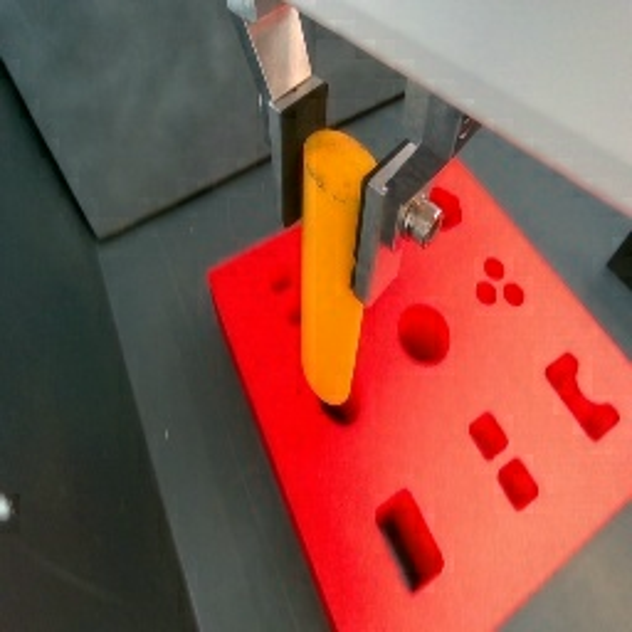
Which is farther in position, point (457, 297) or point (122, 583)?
point (457, 297)

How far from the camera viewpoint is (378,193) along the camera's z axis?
0.11 metres

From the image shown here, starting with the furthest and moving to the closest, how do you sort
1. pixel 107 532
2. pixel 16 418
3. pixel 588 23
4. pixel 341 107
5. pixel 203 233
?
pixel 341 107 → pixel 203 233 → pixel 107 532 → pixel 16 418 → pixel 588 23

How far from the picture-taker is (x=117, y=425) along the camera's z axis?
256 millimetres

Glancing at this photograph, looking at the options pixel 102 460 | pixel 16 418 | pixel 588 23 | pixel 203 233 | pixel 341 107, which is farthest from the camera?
pixel 341 107

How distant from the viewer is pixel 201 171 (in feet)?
1.25

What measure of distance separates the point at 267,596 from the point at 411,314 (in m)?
0.17

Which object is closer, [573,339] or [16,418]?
[16,418]

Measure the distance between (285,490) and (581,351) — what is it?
207mm

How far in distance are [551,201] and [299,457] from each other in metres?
0.34

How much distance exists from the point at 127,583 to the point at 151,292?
0.19 m

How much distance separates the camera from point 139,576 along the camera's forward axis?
0.21 meters

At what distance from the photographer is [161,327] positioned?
32.1 centimetres

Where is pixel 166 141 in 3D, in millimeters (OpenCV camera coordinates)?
(-134, -126, 365)

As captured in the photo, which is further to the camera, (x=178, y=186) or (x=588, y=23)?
(x=178, y=186)

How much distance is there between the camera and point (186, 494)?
0.864ft

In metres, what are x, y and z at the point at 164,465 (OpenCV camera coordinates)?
(-0.102, 0.078, 0.272)

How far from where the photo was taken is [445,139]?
0.10 metres

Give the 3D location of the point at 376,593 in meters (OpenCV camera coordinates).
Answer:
(0.035, 0.105, 0.196)

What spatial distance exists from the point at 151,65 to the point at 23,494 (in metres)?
0.30

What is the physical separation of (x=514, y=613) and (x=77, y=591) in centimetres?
24.3

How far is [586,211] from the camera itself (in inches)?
15.16

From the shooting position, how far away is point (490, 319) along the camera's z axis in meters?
0.27
